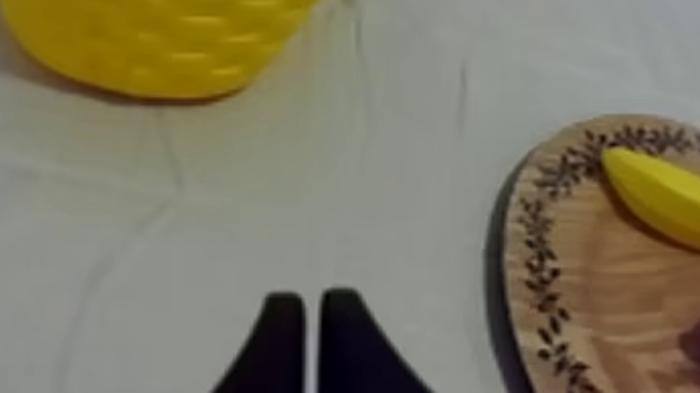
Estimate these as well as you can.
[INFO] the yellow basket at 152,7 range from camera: 33 centimeters
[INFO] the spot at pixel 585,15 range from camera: 59 centimeters
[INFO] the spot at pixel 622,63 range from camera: 56 centimeters
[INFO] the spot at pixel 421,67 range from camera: 48 centimeters
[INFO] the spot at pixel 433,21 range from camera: 52 centimeters
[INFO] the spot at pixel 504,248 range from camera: 39 centimeters
